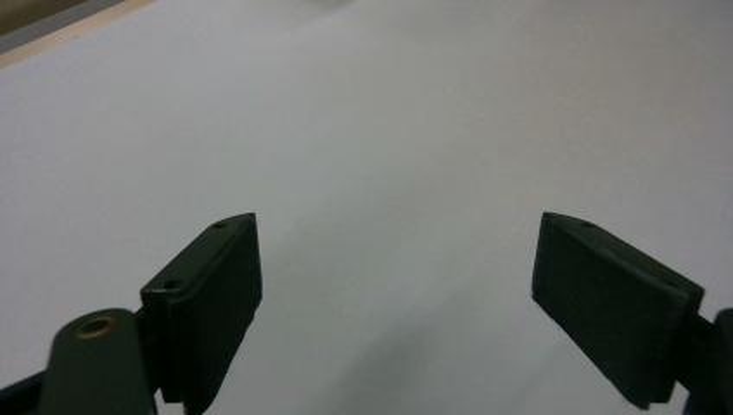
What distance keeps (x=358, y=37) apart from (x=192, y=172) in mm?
159

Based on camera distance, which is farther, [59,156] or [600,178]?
[59,156]

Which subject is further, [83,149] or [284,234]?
[83,149]

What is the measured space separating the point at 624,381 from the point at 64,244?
247 mm

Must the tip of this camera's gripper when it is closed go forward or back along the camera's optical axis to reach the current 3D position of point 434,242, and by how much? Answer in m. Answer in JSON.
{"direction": "forward", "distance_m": 0.059}

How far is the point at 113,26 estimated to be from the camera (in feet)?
1.133

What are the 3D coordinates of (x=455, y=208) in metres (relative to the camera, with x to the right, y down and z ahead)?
(0.043, 0.000, 0.182)

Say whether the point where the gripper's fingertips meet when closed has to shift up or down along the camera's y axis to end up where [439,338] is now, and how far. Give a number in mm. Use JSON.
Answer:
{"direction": "down", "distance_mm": 44}

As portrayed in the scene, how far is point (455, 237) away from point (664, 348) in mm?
110

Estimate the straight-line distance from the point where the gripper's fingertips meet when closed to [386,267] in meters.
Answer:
0.058

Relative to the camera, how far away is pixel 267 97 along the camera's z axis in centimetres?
25.2

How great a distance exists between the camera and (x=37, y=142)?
0.838 feet

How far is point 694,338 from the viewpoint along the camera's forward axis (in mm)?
63

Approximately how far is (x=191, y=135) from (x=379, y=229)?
0.473 ft

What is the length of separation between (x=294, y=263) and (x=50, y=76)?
293 millimetres

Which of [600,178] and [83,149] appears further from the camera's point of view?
[83,149]

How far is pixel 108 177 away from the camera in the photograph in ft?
0.741

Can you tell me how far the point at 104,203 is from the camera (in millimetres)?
213

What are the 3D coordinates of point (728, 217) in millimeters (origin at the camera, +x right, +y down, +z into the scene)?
(158, 4, 163)

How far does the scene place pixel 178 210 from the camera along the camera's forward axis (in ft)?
0.668

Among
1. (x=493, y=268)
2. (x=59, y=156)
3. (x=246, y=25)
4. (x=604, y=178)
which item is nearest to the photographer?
(x=493, y=268)

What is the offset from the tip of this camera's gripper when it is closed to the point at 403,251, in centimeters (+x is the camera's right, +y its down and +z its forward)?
(0.7, 1.3, 5.8)

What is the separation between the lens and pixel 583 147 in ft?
0.638

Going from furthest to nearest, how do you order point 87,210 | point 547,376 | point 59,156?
point 59,156 > point 87,210 > point 547,376

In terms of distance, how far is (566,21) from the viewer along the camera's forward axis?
0.263 meters

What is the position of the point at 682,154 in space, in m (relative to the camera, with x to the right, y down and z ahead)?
(0.156, -0.026, 0.184)

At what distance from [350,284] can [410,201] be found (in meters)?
0.052
